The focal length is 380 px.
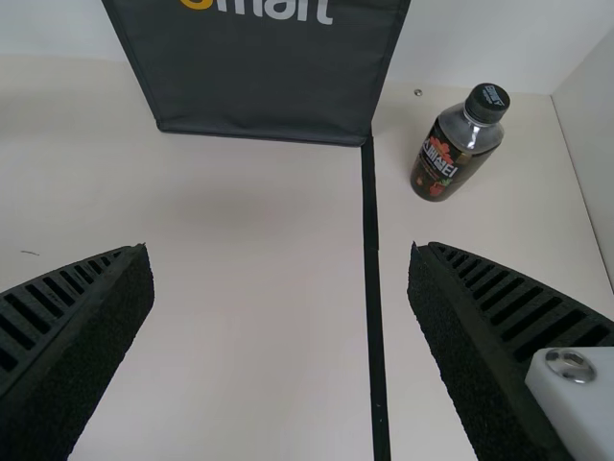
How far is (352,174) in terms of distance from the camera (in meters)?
0.52

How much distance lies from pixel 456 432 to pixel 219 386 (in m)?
0.25

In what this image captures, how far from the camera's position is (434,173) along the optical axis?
17.93 inches

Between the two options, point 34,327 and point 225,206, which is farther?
point 225,206

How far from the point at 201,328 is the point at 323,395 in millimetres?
150

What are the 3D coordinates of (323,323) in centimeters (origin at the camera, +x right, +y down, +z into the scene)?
(1.8, 10.6, 42.9)

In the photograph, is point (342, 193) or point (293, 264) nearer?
point (293, 264)

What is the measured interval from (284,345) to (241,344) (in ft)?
0.15

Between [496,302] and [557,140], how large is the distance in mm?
609

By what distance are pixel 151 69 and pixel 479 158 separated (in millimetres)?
386

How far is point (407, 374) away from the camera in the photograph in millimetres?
412

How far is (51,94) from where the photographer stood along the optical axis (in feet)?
1.77

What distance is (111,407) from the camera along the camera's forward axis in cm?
37.8

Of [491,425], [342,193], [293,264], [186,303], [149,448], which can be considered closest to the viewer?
[491,425]

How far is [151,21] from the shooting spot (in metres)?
0.38

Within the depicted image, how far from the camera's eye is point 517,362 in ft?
0.22

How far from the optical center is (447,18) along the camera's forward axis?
49.7 centimetres

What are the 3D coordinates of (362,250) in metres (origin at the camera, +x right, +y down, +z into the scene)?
(0.068, 0.025, 0.470)

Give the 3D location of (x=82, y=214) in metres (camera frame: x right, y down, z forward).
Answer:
(-0.280, -0.019, 0.465)

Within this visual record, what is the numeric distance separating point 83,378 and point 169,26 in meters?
0.40

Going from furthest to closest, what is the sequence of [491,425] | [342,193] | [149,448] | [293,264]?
1. [342,193]
2. [293,264]
3. [149,448]
4. [491,425]

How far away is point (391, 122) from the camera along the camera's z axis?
0.56 m
